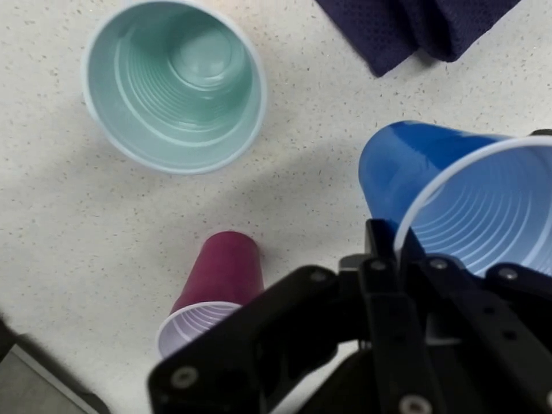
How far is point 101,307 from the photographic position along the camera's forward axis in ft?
1.497

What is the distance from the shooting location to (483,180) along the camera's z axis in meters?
0.214

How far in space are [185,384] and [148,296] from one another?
388 millimetres

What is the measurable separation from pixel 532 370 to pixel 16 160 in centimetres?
40.3

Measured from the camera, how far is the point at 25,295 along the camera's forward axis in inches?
17.46

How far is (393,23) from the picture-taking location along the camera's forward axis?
1.033ft

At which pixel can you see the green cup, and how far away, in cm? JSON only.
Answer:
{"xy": [175, 86], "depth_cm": 30.9}

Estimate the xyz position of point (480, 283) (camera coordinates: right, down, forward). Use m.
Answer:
(0.059, 0.022, 0.118)

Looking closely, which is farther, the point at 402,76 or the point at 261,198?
the point at 261,198

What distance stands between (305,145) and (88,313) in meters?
0.290

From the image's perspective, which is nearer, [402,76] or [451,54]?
[451,54]

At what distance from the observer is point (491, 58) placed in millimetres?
334

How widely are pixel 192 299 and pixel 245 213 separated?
11.6cm

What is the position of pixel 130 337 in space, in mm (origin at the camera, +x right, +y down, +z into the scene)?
(-160, 145, 481)

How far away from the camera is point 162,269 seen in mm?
433

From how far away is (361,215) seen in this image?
0.405m

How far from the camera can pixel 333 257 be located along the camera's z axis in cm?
43.0

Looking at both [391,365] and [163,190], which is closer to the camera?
[391,365]
